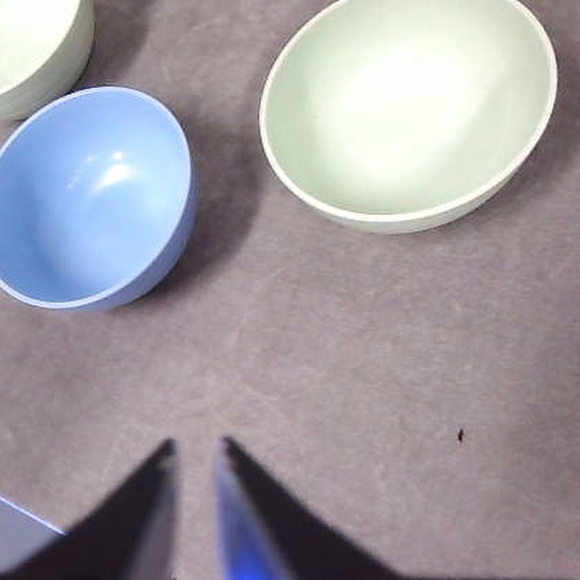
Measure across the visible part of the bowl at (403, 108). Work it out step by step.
True size ≈ 13.4 cm
Edges: (260, 116), (550, 116)
Apparent size = 550 - 260 = 290 px
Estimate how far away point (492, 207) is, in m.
0.330
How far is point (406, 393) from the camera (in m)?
0.318
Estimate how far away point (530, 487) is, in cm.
28.8
